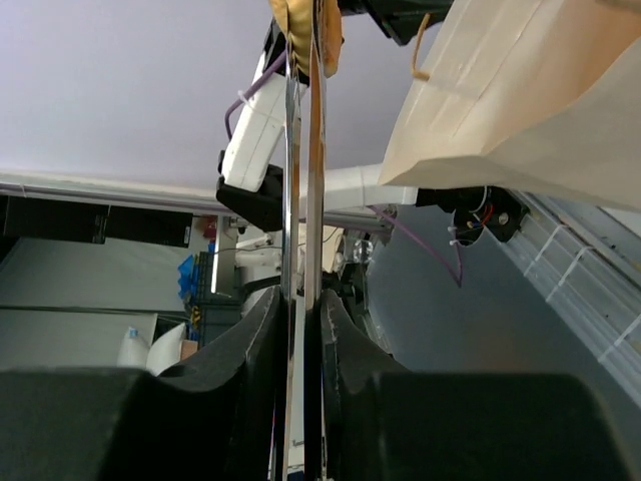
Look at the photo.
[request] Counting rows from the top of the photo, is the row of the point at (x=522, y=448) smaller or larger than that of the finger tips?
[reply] larger
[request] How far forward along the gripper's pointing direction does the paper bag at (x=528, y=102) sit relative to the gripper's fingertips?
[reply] ~15.8 centimetres
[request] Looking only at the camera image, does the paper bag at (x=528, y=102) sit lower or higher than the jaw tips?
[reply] higher
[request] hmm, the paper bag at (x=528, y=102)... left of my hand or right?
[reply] right
